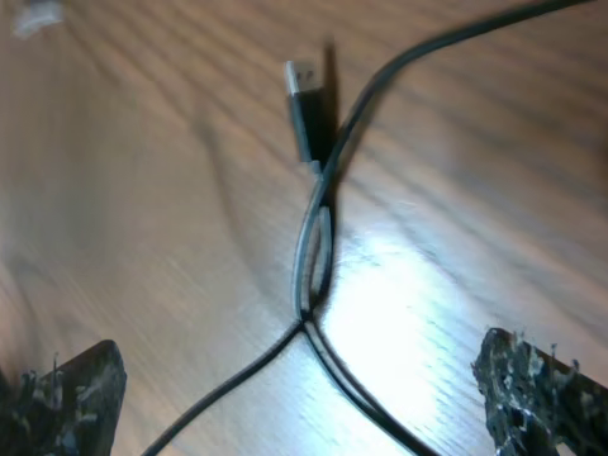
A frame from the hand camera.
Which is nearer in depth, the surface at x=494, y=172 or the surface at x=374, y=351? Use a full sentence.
Of the surface at x=374, y=351 and the surface at x=494, y=172, the one nearer the lens is the surface at x=494, y=172.
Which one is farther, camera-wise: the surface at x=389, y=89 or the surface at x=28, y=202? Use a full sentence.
Out of the surface at x=389, y=89 and the surface at x=28, y=202, the one further from the camera is the surface at x=28, y=202.
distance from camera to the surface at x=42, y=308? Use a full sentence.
The photo places the surface at x=42, y=308 at a depth of 36 cm.
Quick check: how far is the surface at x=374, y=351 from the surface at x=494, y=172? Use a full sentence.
The surface at x=494, y=172 lies at a distance from the surface at x=374, y=351 of about 9 cm.
